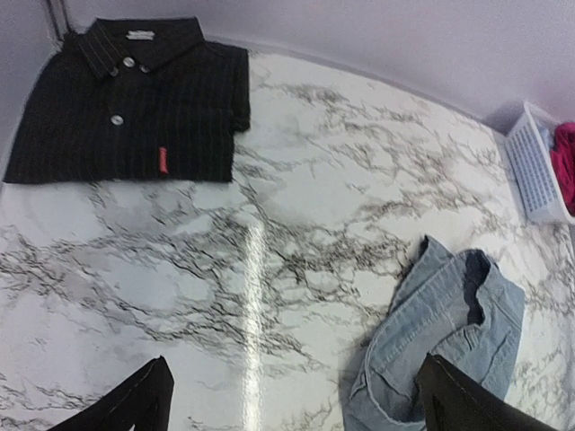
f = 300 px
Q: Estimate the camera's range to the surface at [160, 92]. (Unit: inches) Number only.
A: 12
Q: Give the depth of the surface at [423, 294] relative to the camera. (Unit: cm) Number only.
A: 34
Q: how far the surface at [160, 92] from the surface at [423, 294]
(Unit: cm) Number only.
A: 39
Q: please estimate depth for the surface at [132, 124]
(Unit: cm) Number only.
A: 28
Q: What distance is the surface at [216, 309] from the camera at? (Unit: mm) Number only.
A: 282
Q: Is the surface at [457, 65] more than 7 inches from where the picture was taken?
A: yes
